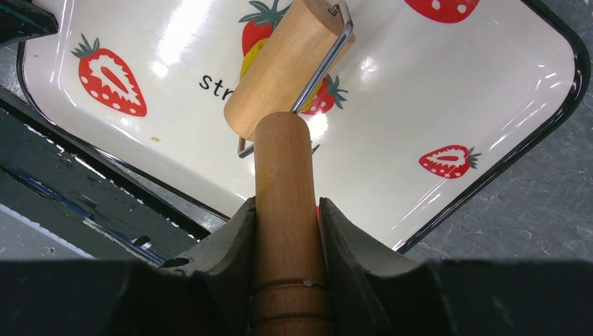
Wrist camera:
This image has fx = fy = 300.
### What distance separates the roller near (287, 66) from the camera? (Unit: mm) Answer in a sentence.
The camera is separated from the roller near (287, 66) by 175 mm.

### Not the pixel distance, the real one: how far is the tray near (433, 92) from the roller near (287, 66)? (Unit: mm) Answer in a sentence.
From the tray near (433, 92) to the roller near (287, 66) it is 115 mm.

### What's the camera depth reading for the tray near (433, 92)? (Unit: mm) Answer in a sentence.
Seen from the camera, the tray near (433, 92) lies at a depth of 220 mm.

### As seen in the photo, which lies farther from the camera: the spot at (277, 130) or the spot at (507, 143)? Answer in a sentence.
Looking at the spot at (277, 130) and the spot at (507, 143), the one further back is the spot at (507, 143).

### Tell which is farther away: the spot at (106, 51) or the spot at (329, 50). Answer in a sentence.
From the camera's viewpoint, the farther of the spot at (106, 51) and the spot at (329, 50) is the spot at (106, 51).

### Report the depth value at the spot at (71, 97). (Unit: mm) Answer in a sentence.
The depth at the spot at (71, 97) is 247 mm.

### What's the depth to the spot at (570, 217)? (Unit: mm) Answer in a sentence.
The depth of the spot at (570, 217) is 265 mm.

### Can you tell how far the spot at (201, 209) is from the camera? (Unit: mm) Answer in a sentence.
Measured from the camera, the spot at (201, 209) is 303 mm away.

